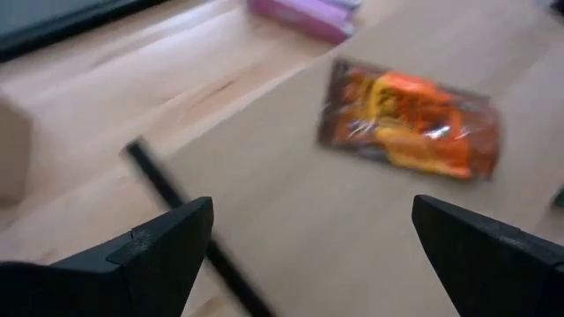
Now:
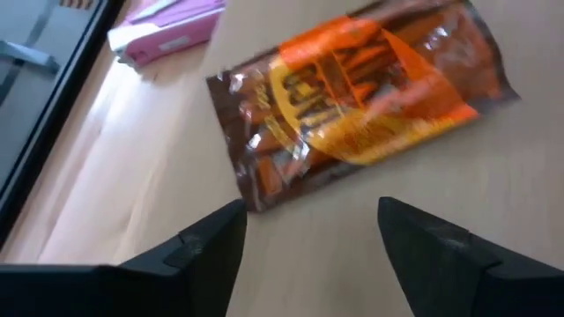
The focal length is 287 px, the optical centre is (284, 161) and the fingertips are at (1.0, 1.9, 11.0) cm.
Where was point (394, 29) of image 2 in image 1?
[457, 109]
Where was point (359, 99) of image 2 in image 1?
[418, 128]
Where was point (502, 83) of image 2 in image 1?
[490, 171]
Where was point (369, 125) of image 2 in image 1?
[414, 145]
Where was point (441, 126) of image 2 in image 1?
[448, 171]
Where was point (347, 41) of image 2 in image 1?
[430, 97]
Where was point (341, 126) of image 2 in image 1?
[399, 134]
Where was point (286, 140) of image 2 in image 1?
[363, 119]
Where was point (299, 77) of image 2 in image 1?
[392, 93]
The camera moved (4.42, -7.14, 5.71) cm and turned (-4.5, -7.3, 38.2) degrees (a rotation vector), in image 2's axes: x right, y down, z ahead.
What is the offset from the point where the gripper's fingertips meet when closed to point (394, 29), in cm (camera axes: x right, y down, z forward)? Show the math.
Match in image 1: (457, 109)
Lens distortion: small
Corrected for the turn = (457, 109) rotated by (4.5, 7.3, -38.2) degrees = (428, -39)
Shift in y = -39 − 29 = -68 px
Pixels from centre = -39 − 161 = -200 px
Depth = (focal length × move down − pixels from centre × move ahead) / shift = (287 × (-7.14) − (-200) × 5.71) / (-68) = (-2049.18 − (-1142)) / (-68) = -907.18 / (-68) = 13.3 cm
Right of the camera = (x − centre x) × depth / focal length = (394 − 284) × 13.3 / 287 = 5.1 cm
Down from the camera = (y − centre y) × depth / focal length = (29 − 161) × 13.3 / 287 = -6.1 cm
From the fingertips = (right, down, depth) − fingertips = (5.1, -6.1, 13.3) − (1.0, 1.9, 11.0) = (4.1, -8.0, 2.3) cm
Between the fingers? no
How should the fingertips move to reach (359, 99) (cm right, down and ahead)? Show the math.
Match in image 1: (418, 128)
Lens distortion: small
Corrected for the turn = (418, 128) rotated by (4.5, 7.3, -38.2) degrees = (404, 8)
Shift in y = 8 − 99 = -91 px
Pixels from centre = 8 − 161 = -153 px
Depth = (focal length × move down − pixels from centre × move ahead) / shift = (287 × (-7.14) − (-153) × 5.71) / (-91) = (-2049.18 − (-873.63)) / (-91) = -1175.55 / (-91) = 12.9 cm
Right of the camera = (x − centre x) × depth / focal length = (359 − 284) × 12.9 / 287 = 3.4 cm
Down from the camera = (y − centre y) × depth / focal length = (99 − 161) × 12.9 / 287 = -2.8 cm
From the fingertips = (right, down, depth) − fingertips = (3.4, -2.8, 12.9) − (1.0, 1.9, 11.0) = (2.4, -4.7, 1.9) cm
Between the fingers? no
